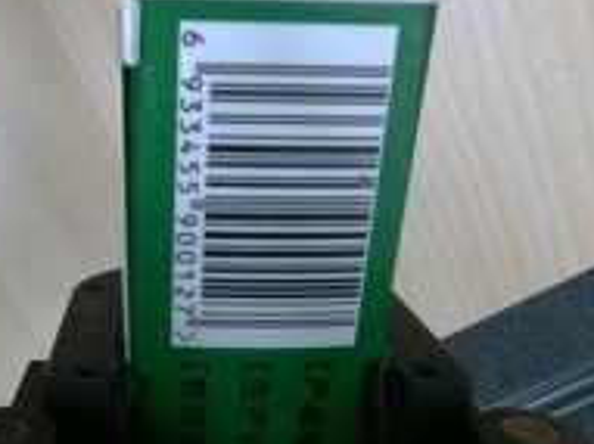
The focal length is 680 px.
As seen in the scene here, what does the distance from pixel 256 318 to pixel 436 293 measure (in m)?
0.307

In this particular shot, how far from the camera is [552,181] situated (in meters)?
0.371

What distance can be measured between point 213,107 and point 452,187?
30.0 cm

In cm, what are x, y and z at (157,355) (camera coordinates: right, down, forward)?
(-1.6, 1.6, 7.6)

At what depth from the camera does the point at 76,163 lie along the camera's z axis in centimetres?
30.6

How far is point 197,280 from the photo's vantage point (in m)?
0.075

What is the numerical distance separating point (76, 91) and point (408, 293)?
197 millimetres

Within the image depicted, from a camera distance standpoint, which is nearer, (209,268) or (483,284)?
(209,268)

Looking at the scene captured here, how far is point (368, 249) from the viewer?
0.078m

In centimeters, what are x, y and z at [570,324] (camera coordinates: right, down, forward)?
(43.9, 17.2, 119.9)

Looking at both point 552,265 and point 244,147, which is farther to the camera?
point 552,265

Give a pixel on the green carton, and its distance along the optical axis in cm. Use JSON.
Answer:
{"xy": [278, 187], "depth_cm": 7.4}

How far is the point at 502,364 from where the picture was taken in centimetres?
119.0

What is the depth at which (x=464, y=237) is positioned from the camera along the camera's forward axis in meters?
0.368

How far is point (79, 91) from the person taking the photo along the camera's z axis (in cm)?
29.8

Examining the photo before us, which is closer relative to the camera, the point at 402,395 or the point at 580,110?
the point at 402,395

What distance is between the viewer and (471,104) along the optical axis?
1.141 ft

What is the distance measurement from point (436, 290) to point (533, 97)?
0.104 metres
